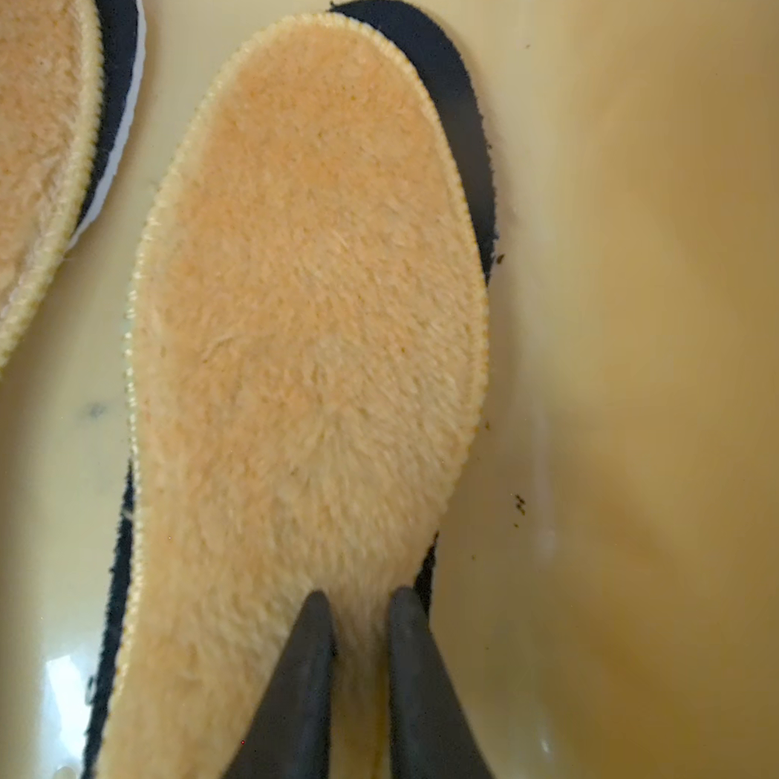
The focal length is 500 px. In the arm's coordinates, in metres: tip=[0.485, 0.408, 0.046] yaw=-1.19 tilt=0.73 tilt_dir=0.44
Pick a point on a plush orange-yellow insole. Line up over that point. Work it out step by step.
Plush orange-yellow insole: pixel (309, 292)
Going straight down, the gripper lands at: (354, 626)
Error right in the image ≈ -0.009 m
Error up in the image ≈ 0.059 m
Image right, in the arm's axes = (cos(yaw), sin(yaw)) = (cos(-1.19), sin(-1.19)) = (0.372, -0.928)
Image up, in the arm's axes = (-sin(yaw), cos(yaw)) = (0.928, 0.372)
Move = error right * image right + error up * image up = -0.009 * (0.372, -0.928) + 0.059 * (0.928, 0.372) = (0.051, 0.030) m
New position = tip + move = (0.485, 0.408) + (0.051, 0.030) = (0.536, 0.438) m
Distance to move = sqrt(0.051^2 + 0.030^2) = 0.059 m
Lined up before the move (within 0.02 m)? 0.059 >= 0.02, so no
